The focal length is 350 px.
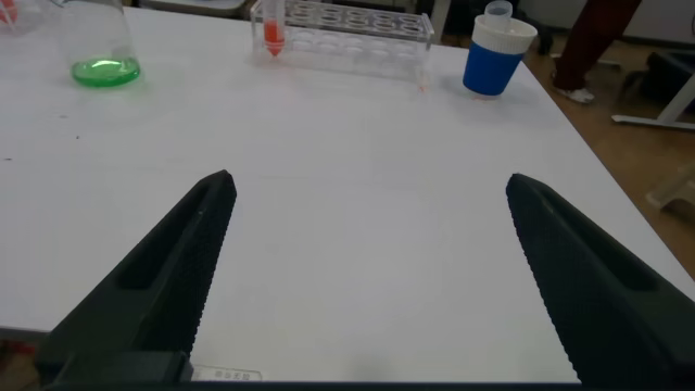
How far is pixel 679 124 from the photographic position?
6.691 ft

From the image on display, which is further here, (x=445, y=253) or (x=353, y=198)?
(x=353, y=198)

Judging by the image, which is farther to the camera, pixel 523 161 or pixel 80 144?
pixel 523 161

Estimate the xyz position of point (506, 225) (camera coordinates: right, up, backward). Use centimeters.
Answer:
(14.9, -2.4, -32.4)

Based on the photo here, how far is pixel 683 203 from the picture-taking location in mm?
1558

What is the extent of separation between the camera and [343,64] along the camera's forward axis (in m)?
0.51

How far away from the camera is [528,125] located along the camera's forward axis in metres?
0.46

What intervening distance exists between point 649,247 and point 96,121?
1.845ft

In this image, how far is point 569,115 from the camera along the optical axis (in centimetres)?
204.6

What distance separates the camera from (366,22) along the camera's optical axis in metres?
0.48

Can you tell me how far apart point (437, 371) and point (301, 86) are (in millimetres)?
376

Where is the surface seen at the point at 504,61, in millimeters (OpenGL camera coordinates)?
(204, 176, -447)

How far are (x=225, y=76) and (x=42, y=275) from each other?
316 mm

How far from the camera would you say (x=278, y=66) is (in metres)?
0.50

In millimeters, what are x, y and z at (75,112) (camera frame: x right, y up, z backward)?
(-291, 94, -377)

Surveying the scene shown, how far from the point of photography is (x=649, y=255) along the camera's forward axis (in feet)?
1.03

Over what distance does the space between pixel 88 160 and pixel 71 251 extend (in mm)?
110

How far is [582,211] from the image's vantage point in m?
0.35

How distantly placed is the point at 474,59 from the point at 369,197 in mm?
275

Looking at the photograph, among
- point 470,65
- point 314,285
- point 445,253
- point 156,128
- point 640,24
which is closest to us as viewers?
point 314,285

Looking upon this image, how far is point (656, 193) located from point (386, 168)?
5.702 feet

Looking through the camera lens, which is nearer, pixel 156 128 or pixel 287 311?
pixel 287 311

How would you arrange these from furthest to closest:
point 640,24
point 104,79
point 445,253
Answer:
point 640,24 → point 104,79 → point 445,253
